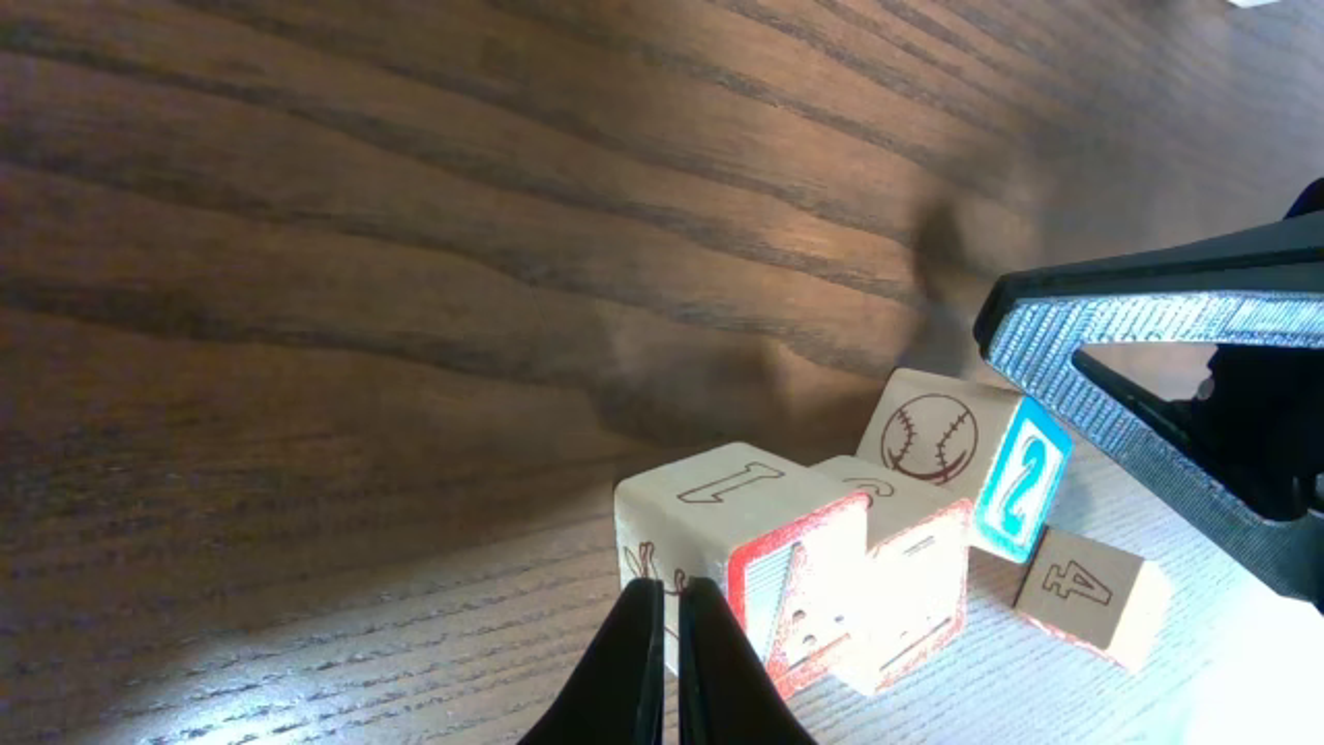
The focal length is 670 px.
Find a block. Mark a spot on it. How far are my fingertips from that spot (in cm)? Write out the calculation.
Where the fingertips would meet: at (660, 611), depth ≈ 9.5 cm
Block: at (963, 435), depth ≈ 13.5 cm
Ahead = object depth − fingertip depth = 13.5 − 9.5 = 4.0 cm
Right of the fingertips ≈ 6.1 cm
Down from the fingertips ≈ -2.1 cm
Distance = √(ahead² + right² + down²) = √(4.0² + 6.1² + (-2.1)²) = 7.6 cm
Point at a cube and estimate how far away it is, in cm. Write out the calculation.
Position in the image: (737, 518)
Edge pixels: (616, 537), (849, 588)
Apparent span = √((849 − 616)² + (588 − 537)²) = 239 px
Real span ≈ 3.8 cm
Depth = focal length × real span / apparent span = 670 × 3.8 / 239 = 10.7 cm
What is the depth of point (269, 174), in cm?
7.8
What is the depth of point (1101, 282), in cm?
12.2
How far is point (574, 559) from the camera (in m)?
0.113
